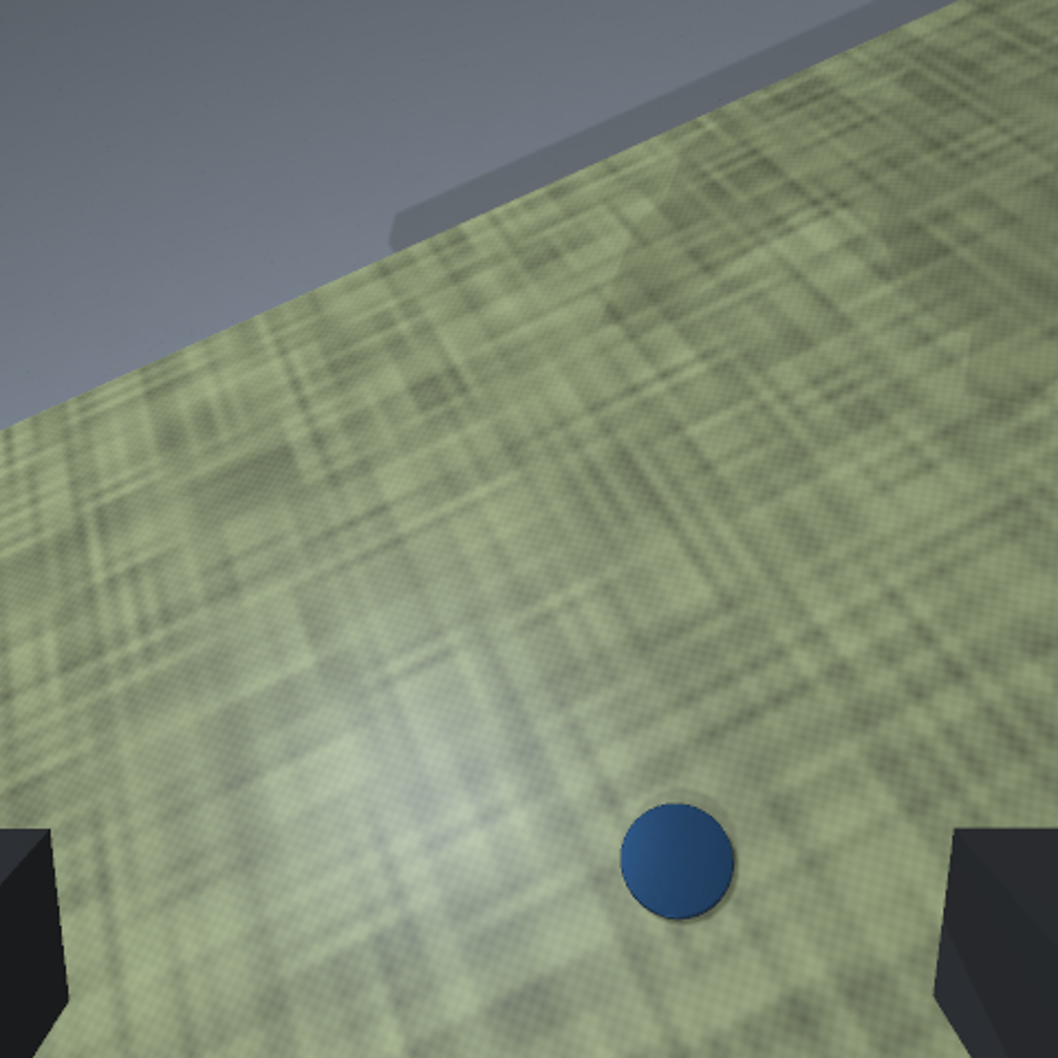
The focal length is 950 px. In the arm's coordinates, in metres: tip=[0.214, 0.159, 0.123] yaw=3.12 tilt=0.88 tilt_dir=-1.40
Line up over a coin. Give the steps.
Coin: pixel (677, 860)
Where the gripper would land if lowered vertically: (626, 1047)
Offset right in the picture ≈ 0.011 m
Offset up in the picture ≈ 0.030 m
Picture right, in the arm's axes = (cos(yaw), sin(yaw)) = (cos(3.12), sin(3.12)) = (-1.000, 0.022)
Picture up, in the arm's axes = (-sin(yaw), cos(yaw)) = (-0.022, -1.000)
Move = offset right * picture right + offset up * picture up = 0.011 * (-1.000, 0.022) + 0.030 * (-0.022, -1.000) = (-0.012, -0.030) m
Target = tip + move = (0.214, 0.159) + (-0.012, -0.030) = (0.202, 0.129) m
Distance to move = sqrt((-0.012)^2 + (-0.030)^2) = 0.032 m
Already lined up (within 0.02 m)? 0.032 >= 0.02, so no
